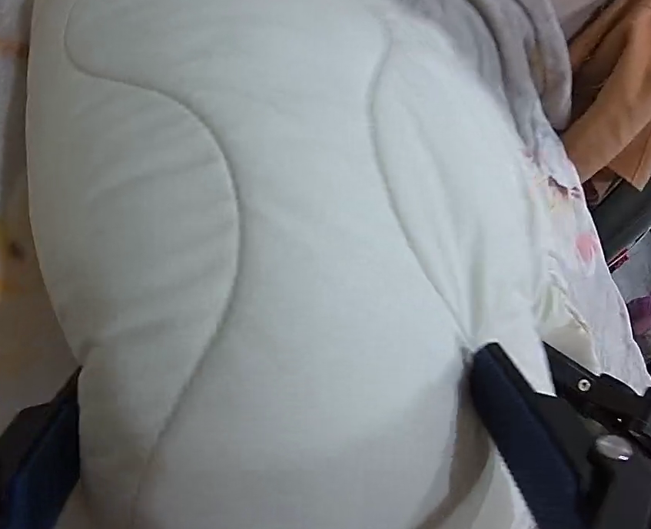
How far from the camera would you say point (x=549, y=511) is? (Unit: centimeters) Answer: approx. 7.8 centimeters
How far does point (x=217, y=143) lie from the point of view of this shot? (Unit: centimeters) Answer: approx. 10.4 centimeters
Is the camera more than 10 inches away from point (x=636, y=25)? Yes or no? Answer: yes
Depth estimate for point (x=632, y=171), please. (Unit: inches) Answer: approx. 30.0 inches
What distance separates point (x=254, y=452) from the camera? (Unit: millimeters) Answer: approx. 85 millimeters
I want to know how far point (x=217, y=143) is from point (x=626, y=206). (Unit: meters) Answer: approx. 1.020 meters
